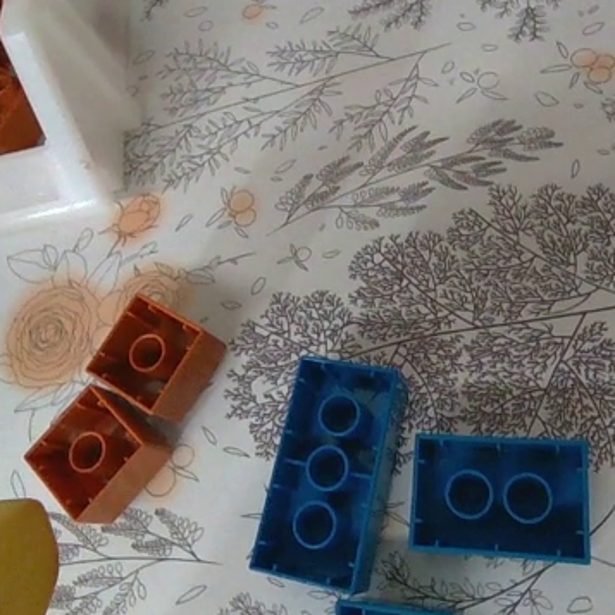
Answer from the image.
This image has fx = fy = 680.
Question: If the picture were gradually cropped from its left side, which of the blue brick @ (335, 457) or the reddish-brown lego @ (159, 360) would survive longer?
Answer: the blue brick

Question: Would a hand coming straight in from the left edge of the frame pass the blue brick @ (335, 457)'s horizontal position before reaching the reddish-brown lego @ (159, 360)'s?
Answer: no

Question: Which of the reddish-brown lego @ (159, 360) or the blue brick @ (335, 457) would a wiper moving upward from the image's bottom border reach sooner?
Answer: the blue brick

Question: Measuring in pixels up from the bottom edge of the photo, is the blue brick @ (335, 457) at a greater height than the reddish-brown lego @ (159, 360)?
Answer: no

